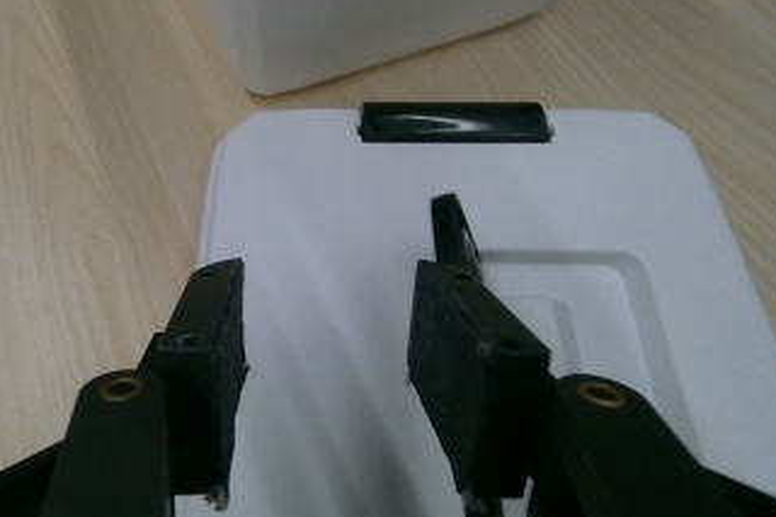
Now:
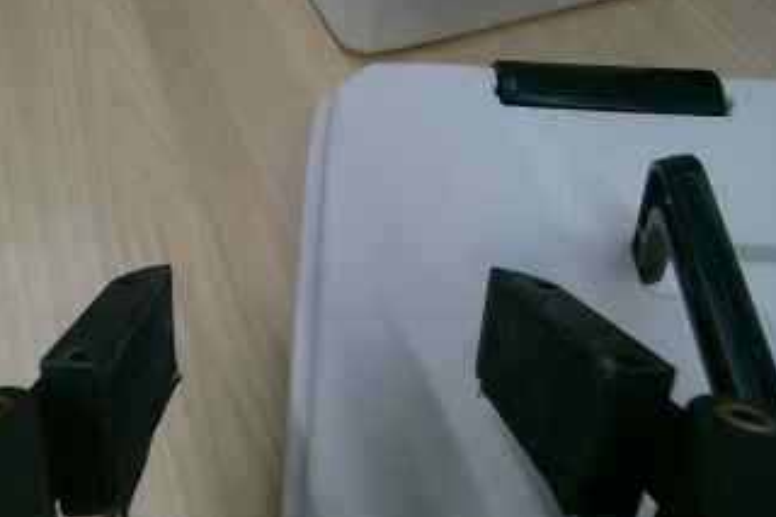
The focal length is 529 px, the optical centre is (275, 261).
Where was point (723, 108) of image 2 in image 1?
[546, 135]
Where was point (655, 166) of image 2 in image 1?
[433, 202]
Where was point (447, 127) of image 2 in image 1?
[314, 164]
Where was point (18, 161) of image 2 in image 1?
out of view
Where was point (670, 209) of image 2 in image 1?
[444, 233]
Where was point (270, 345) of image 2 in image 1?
hidden
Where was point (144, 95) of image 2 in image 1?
[78, 143]
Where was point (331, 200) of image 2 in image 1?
[215, 231]
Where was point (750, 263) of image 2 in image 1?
[556, 266]
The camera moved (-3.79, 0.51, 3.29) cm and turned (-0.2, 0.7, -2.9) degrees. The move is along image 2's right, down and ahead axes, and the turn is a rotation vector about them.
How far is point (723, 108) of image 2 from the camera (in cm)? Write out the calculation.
Match in image 1: (546, 135)
Lens distortion: small
With the camera's turn undone = (546, 135) rotated by (0.2, -0.7, 2.9) degrees = (544, 147)
Parallax in x = 544 − 723 = -179 px
Pixels from centre = 544 − 275 = 269 px
Depth = (focal length × move right − pixels from centre × move ahead) / parallax = (529 × (-3.79) − 269 × 3.29) / (-179) = (-2004.91 − 885.01) / (-179) = -2889.92 / (-179) = 16.1 cm
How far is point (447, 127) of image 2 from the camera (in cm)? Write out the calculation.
Match in image 1: (314, 164)
Lens distortion: small
With the camera's turn undone = (314, 164) rotated by (0.2, -0.7, 2.9) degrees = (312, 164)
Parallax in x = 312 − 447 = -135 px
Pixels from centre = 312 − 275 = 37 px
Depth = (focal length × move right − pixels from centre × move ahead) / parallax = (529 × (-3.79) − 37 × 3.29) / (-135) = (-2004.91 − 121.73) / (-135) = -2126.64 / (-135) = 15.8 cm
